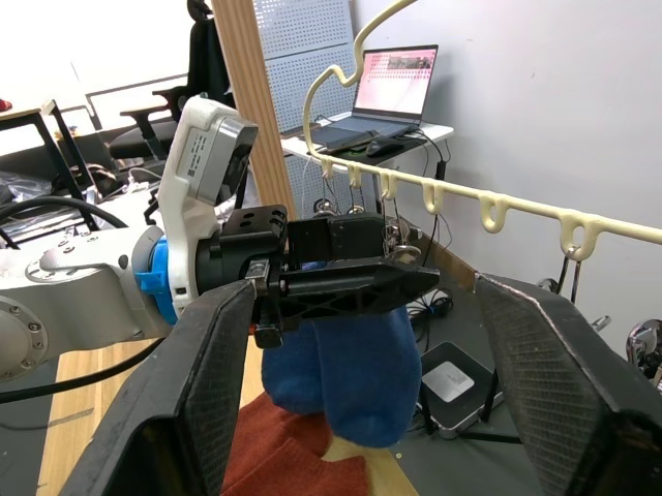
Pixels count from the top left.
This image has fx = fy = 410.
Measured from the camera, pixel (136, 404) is 6.1 cm away.
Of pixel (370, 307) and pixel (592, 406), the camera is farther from pixel (370, 307).
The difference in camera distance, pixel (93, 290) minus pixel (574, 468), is 13.7 cm.
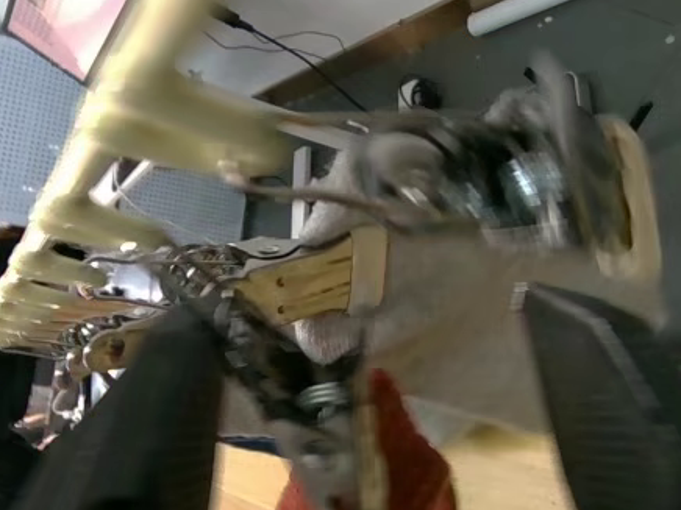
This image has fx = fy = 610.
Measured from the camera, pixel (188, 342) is 8.9 cm away.
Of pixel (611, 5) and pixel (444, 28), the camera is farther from pixel (444, 28).
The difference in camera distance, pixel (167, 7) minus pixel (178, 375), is 2.2 cm.
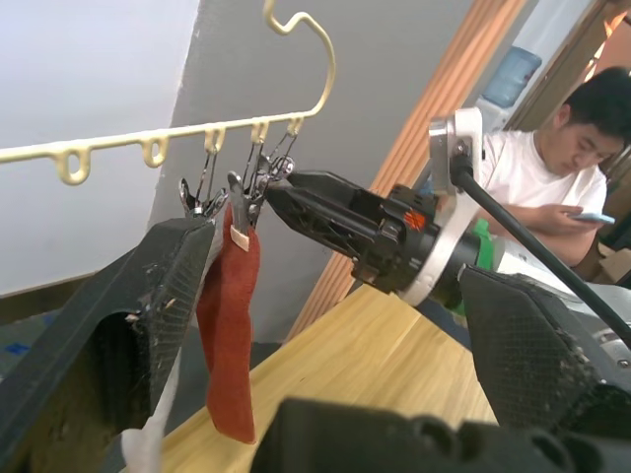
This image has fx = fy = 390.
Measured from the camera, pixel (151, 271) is 6.7 cm away.
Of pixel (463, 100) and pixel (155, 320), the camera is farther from pixel (463, 100).
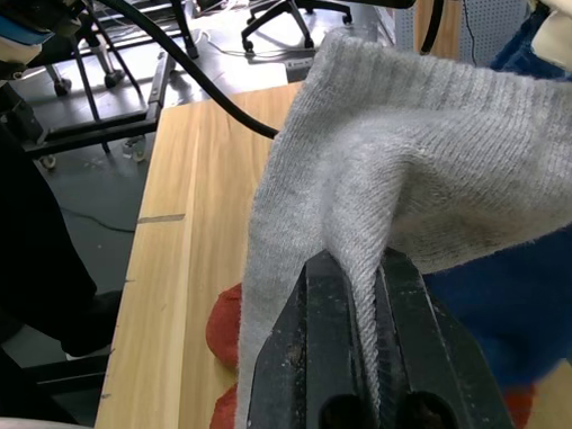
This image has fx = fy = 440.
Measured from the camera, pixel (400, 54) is 9.7 cm away.
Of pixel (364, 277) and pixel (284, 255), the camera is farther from pixel (284, 255).
